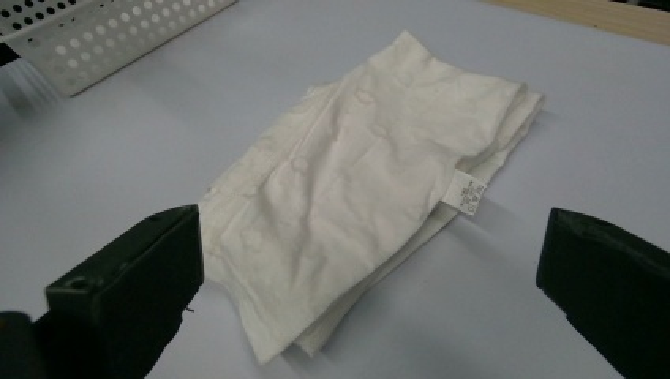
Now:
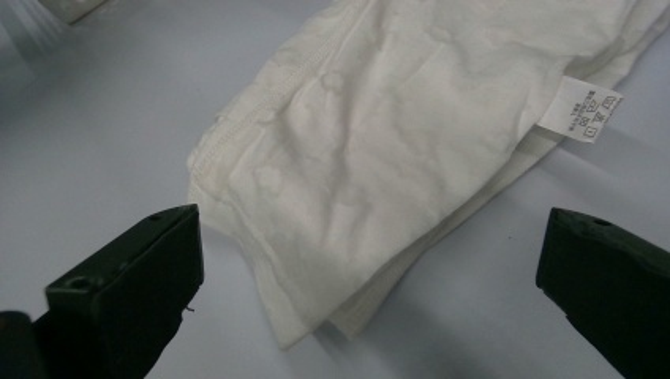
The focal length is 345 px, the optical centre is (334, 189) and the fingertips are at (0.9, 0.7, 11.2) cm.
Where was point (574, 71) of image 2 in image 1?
[465, 164]
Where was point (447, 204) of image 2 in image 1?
[380, 257]
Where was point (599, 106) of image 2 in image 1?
[475, 191]
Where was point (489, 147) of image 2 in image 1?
[409, 216]
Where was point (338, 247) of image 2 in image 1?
[302, 289]
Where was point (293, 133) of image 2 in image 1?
[270, 204]
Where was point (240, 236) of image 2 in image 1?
[228, 282]
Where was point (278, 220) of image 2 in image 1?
[259, 270]
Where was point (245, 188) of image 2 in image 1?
[234, 246]
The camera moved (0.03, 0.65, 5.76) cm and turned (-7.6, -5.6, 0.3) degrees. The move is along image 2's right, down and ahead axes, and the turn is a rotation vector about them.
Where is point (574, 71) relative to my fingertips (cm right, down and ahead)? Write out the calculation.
Match in image 1: (465, 164)
Lens distortion: small
Corrected for the turn = (465, 164) rotated by (7.6, 5.6, -0.3) degrees = (508, 114)
Shift in x = 508 - 574 = -66 px
Pixels from centre = 508 - 334 = 174 px
Depth = (focal length * move right - pixels from centre * move ahead) / shift = (345 * 0.03 - 174 * 5.76) / (-66) = (10.35 - 1002.24) / (-66) = -991.89 / (-66) = 15.0 cm
Right of the camera ~ 10.6 cm
Down from the camera ~ -5.2 cm
From the fingertips = (right, down, depth) - fingertips = (10.6, -5.2, 15.0) - (0.9, 0.7, 11.2) = (9.7, -5.9, 3.8) cm
Between the fingers? no
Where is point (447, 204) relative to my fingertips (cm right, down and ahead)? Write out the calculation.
Match in image 1: (380, 257)
Lens distortion: small
Corrected for the turn = (380, 257) rotated by (7.6, 5.6, -0.3) degrees = (414, 211)
Shift in x = 414 - 447 = -33 px
Pixels from centre = 414 - 334 = 80 px
Depth = (focal length * move right - pixels from centre * move ahead) / shift = (345 * 0.03 - 80 * 5.76) / (-33) = (10.35 - 460.8) / (-33) = -450.45 / (-33) = 13.7 cm
Right of the camera = (x - centre x) * depth / focal length = (447 - 334) * 13.7 / 345 = 4.5 cm
Down from the camera = (y - centre y) * depth / focal length = (204 - 189) * 13.7 / 345 = 0.6 cm
From the fingertips = (right, down, depth) - fingertips = (4.5, 0.6, 13.7) - (0.9, 0.7, 11.2) = (3.6, -0.1, 2.5) cm
Between the fingers? no
